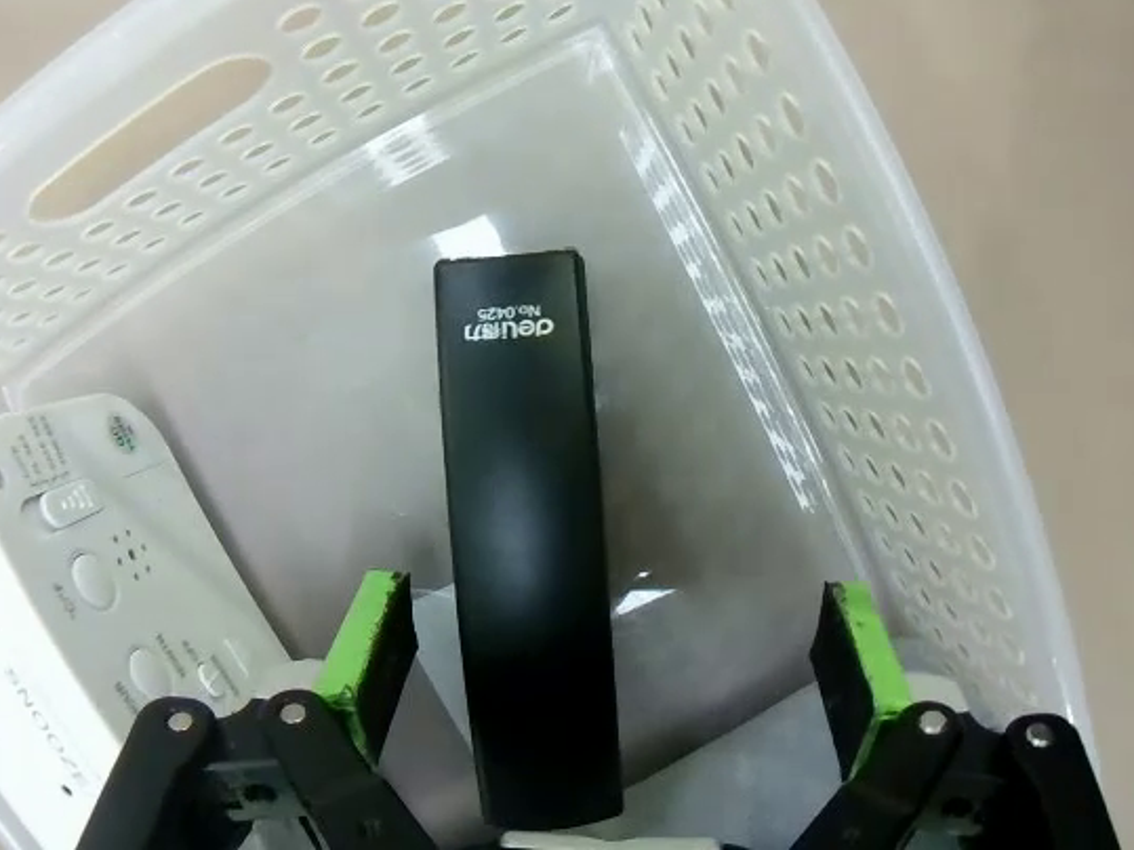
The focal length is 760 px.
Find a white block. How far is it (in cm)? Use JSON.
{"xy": [74, 577], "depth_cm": 12.0}
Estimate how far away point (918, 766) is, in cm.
8.1
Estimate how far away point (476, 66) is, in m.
0.163
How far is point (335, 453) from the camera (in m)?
0.179
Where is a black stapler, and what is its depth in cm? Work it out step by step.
Pixel: (522, 558)
Edges: (450, 548), (605, 536)
Span in pixels = √((605 - 450)² + (548 - 536)²) = 155 px
True span ≈ 3.0 cm
Depth = focal length × true span / span in pixels = 760 × 3.0 / 155 = 14.7 cm
